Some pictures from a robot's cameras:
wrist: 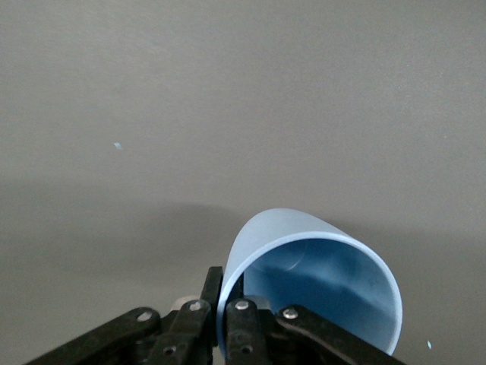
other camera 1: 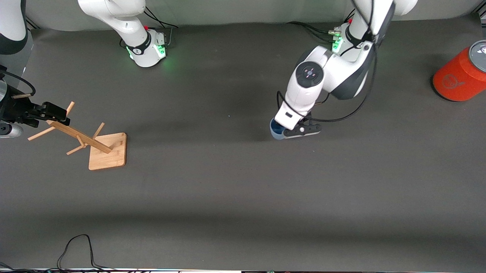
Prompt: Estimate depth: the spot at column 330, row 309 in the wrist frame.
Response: About 17.5 cm

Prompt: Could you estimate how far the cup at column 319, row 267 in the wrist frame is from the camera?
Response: About 20.4 cm

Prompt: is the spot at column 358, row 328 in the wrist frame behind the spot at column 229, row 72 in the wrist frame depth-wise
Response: No

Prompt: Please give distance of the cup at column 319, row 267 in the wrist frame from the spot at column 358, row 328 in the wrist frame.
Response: About 5.4 cm

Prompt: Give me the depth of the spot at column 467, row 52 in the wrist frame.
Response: About 28.6 cm

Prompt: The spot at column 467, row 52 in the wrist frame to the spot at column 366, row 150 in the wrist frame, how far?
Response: About 13.3 cm

